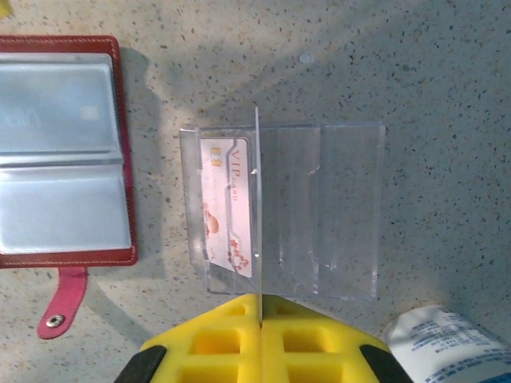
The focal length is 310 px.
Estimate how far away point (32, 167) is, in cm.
20.9
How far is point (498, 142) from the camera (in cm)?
22.9
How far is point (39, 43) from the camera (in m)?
0.20
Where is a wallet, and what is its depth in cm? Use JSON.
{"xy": [68, 203], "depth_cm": 21.6}
